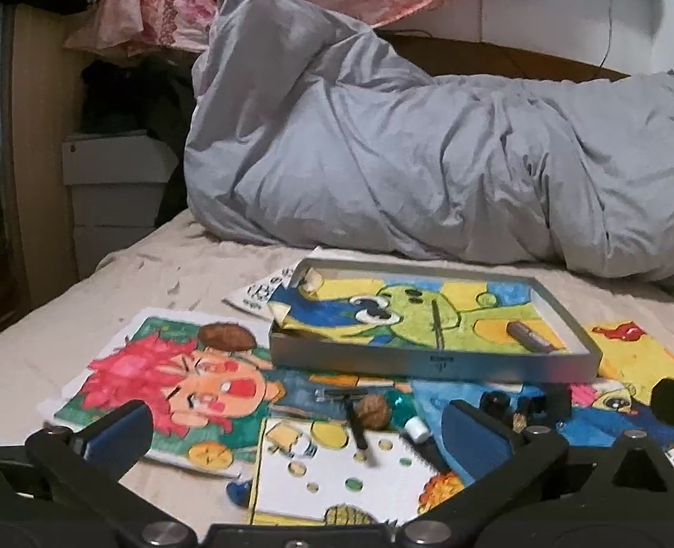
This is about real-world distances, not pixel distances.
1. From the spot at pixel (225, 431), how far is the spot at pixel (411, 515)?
About 15.8cm.
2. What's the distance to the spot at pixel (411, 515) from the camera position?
About 26.2cm.
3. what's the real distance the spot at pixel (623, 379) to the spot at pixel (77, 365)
About 58.5cm.
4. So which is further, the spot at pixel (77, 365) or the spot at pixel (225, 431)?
The spot at pixel (77, 365).
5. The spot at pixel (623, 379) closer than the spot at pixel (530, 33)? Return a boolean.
True
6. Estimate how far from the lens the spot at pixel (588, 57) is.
About 127.9cm.
